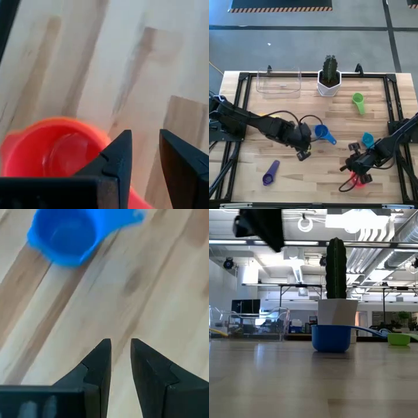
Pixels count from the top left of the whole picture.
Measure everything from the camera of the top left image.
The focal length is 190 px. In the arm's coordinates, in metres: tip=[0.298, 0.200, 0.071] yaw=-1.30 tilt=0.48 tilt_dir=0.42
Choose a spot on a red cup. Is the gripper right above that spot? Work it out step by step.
Red cup: at (53, 154)
Going straight down, the gripper lands at: (146, 133)
Offset right in the picture ≈ -0.091 m
Offset up in the picture ≈ -0.021 m
Picture right, in the arm's axes = (cos(yaw), sin(yaw)) = (cos(-1.30), sin(-1.30)) = (0.267, -0.964)
Picture up, in the arm's axes = (-sin(yaw), cos(yaw)) = (0.964, 0.267)
Move = offset right · picture right + offset up · picture up = -0.091 · (0.267, -0.964) + (-0.021) · (0.964, 0.267) = (-0.045, 0.082) m
Target = tip + move = (0.298, 0.200) + (-0.045, 0.082) = (0.253, 0.282) m
Distance to move = √((-0.045)² + 0.082²) = 0.094 m
Lined up (within 0.02 m)? 0.094 ≥ 0.02, so no
